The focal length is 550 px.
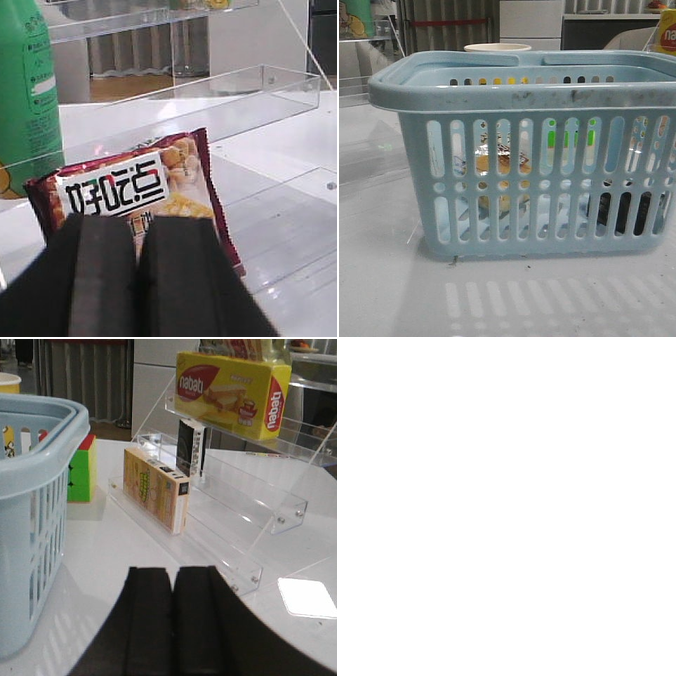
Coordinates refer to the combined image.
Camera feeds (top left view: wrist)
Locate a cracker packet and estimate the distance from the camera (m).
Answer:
(133, 195), 0.378 m

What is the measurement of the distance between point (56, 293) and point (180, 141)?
1.055 feet

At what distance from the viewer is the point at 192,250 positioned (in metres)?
0.103

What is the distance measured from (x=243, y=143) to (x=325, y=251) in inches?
10.62

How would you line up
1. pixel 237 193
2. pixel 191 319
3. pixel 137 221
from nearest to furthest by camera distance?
pixel 191 319 < pixel 137 221 < pixel 237 193

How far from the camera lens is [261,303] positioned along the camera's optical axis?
435 millimetres

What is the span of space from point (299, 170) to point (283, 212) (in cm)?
10.6

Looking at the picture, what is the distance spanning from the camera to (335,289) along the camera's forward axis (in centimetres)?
44.6

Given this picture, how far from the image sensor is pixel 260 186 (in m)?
0.620

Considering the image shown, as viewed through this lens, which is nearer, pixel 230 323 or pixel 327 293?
pixel 230 323

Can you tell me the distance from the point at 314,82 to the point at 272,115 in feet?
0.211

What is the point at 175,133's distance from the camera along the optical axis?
0.430 m

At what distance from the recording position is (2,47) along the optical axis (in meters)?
0.344

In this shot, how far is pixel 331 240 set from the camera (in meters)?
0.510

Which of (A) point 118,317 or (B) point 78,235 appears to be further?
(B) point 78,235

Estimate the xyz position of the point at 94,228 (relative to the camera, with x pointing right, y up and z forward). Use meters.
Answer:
(-0.014, -0.012, 0.108)

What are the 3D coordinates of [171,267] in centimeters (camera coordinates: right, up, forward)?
(0.1, -1.7, 9.5)

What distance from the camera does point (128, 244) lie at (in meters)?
0.107
